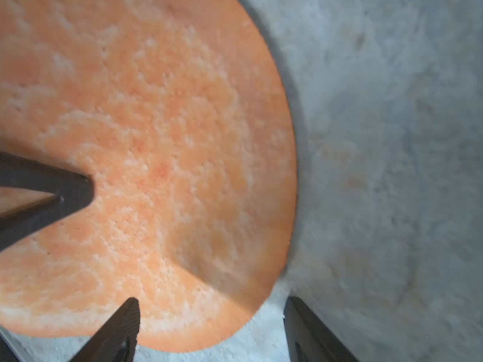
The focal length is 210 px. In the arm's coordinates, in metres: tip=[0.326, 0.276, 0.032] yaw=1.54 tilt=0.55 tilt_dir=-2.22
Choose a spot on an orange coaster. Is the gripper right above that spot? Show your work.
Orange coaster: pixel (126, 87)
Going straight down, the gripper lands at: (223, 290)
Error right in the image ≈ -0.040 m
Error up in the image ≈ 0.091 m
Image right, in the arm's axes = (cos(yaw), sin(yaw)) = (cos(1.54), sin(1.54)) = (0.031, 1.000)
Image up, in the arm's axes = (-sin(yaw), cos(yaw)) = (-1.000, 0.031)
Move = error right · image right + error up · image up = -0.040 · (0.031, 1.000) + 0.091 · (-1.000, 0.031) = (-0.092, -0.037) m
New position = tip + move = (0.326, 0.276) + (-0.092, -0.037) = (0.234, 0.239) m
Distance to move = √((-0.092)² + (-0.037)²) = 0.099 m
Lined up (within 0.02 m)? 0.099 ≥ 0.02, so no
